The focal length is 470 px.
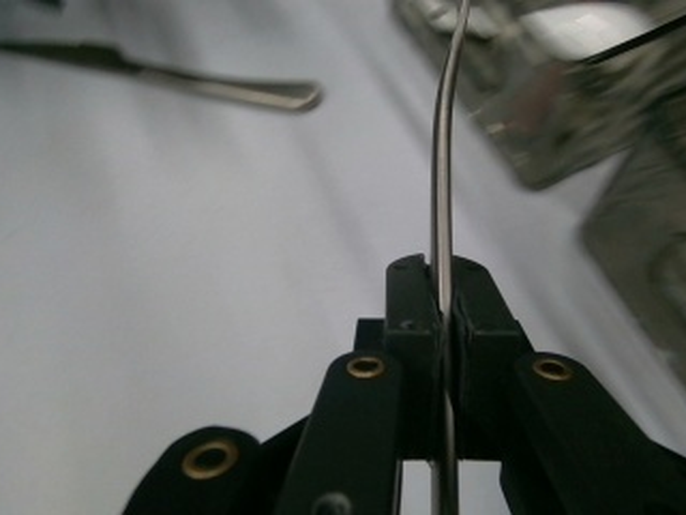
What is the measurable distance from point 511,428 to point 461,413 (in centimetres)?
1.2

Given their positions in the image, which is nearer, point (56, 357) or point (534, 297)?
point (534, 297)

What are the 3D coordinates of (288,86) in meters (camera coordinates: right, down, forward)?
(-0.029, -0.092, 0.256)

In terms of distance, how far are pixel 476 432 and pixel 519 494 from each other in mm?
13

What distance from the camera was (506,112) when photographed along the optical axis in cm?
19.1

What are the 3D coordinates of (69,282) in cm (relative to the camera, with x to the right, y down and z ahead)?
(-12.9, 1.2, 23.3)

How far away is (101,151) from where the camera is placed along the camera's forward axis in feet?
0.87

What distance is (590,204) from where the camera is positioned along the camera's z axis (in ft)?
0.65

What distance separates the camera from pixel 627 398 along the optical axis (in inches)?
6.50

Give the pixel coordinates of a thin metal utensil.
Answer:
[442, 162]

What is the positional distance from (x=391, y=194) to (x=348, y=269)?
43 mm

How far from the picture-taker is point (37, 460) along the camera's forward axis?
0.20 metres

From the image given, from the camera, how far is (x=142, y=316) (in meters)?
0.22

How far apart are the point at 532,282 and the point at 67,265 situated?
0.22 metres

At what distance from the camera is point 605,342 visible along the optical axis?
17.4cm

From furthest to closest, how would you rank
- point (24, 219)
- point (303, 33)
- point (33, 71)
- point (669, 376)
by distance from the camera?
point (33, 71)
point (303, 33)
point (24, 219)
point (669, 376)

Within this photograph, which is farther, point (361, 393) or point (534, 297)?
point (534, 297)

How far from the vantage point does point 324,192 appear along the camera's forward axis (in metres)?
0.23
